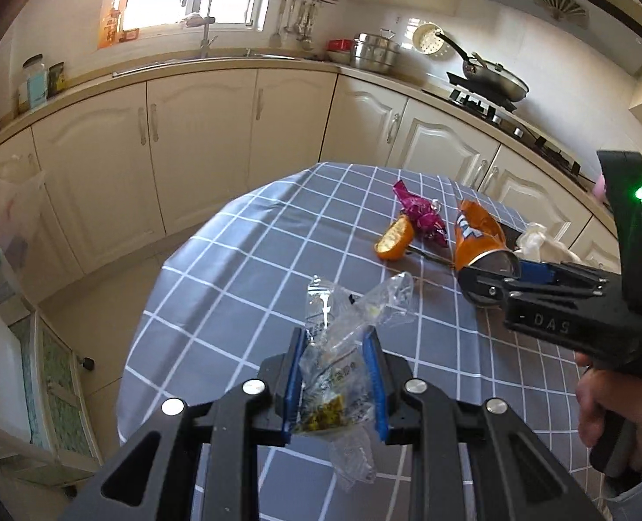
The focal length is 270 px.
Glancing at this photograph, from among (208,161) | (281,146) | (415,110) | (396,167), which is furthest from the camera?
(281,146)

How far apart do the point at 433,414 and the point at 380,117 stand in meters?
1.189

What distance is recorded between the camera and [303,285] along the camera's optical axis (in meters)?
0.189

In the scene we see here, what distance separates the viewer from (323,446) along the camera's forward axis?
0.373ft

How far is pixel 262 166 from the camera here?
118.5 cm

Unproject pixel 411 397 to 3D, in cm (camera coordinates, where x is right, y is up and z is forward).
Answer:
(2.8, -4.2, 7.2)

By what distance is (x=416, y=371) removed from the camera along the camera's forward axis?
0.153 metres

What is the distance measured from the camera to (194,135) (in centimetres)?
85.2

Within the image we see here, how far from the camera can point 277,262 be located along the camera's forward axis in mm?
200

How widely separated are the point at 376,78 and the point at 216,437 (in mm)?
1242

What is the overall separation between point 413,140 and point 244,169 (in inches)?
28.85

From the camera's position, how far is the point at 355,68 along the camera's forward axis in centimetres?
109.5

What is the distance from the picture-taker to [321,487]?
0.319 ft

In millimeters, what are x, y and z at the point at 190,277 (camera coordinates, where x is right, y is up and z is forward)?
(-93, -12, 174)

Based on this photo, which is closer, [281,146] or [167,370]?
[167,370]

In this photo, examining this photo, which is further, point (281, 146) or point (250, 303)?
point (281, 146)

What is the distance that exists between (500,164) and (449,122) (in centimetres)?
24.2

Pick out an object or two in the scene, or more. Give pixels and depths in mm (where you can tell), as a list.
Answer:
- purple wrapper (420, 214): 242 mm
- crumpled clear plastic wrapper (330, 369)
- grey checked tablecloth (242, 260): 195 mm
- white paper (540, 241): 202 mm
